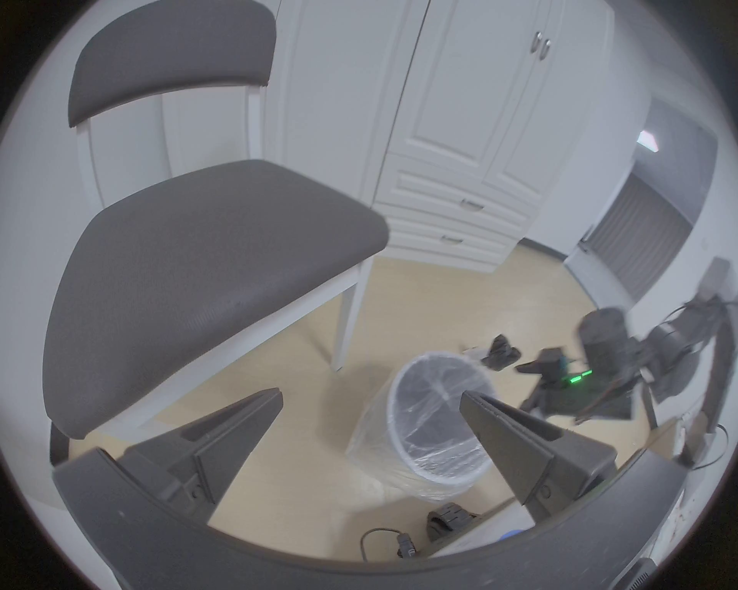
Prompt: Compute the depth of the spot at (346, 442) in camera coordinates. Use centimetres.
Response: 41.1 cm

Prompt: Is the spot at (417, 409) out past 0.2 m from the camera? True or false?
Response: true

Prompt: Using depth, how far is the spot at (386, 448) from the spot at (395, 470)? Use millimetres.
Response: 58 mm

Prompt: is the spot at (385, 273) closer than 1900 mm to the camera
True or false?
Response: true

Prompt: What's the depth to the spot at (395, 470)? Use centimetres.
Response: 26.1 cm

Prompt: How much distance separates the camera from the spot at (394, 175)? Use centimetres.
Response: 62.7 cm

